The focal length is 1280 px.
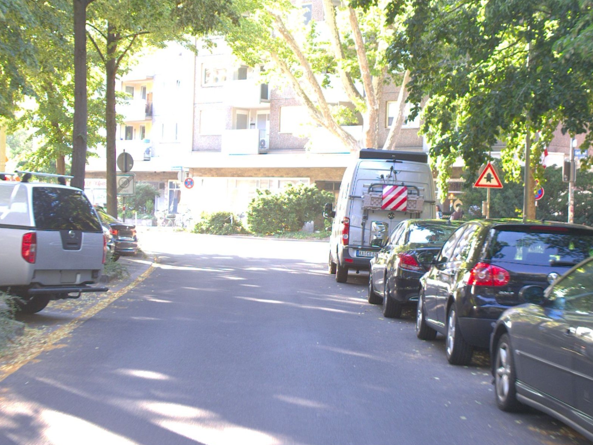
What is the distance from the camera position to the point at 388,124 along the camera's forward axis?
183ft

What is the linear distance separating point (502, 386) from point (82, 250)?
7.77 m

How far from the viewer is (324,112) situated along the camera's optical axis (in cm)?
5652

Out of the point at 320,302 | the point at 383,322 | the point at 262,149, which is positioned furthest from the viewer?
the point at 262,149

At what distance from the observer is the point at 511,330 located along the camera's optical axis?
9.91 meters

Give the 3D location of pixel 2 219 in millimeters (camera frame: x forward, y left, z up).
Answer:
(16000, 3681, 42)

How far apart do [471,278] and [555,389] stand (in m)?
3.63

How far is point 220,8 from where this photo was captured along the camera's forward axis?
82.2ft

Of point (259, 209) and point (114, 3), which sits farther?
point (259, 209)

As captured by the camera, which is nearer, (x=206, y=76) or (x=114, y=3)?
(x=114, y=3)

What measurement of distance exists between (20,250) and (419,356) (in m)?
5.38

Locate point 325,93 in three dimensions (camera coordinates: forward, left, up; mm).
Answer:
(67481, -1524, 6720)

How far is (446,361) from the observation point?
510 inches

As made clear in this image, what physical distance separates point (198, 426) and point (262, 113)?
65589mm

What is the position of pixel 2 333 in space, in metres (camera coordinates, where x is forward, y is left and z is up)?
(13.20, 3.04, -1.14)

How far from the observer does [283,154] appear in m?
68.6

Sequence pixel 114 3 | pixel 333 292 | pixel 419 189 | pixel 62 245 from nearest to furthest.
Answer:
pixel 62 245
pixel 333 292
pixel 419 189
pixel 114 3

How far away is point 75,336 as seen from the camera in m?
14.8

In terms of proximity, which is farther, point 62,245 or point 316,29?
point 316,29

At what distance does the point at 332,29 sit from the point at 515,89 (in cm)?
4704

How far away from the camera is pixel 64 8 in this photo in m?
33.0

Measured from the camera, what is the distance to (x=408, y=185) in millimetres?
25805

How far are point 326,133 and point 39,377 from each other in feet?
186
